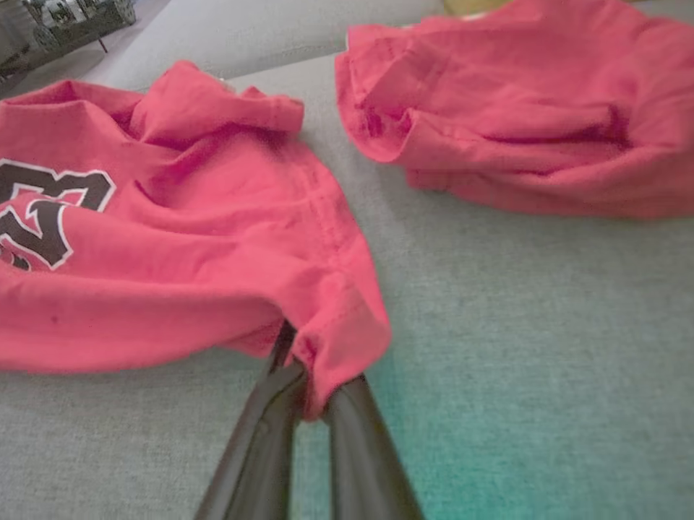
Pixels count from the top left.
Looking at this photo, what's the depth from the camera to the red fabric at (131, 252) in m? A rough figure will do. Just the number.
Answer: 0.14
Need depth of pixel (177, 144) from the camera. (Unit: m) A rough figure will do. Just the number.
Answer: 0.18
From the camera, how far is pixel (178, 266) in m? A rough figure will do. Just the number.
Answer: 0.14
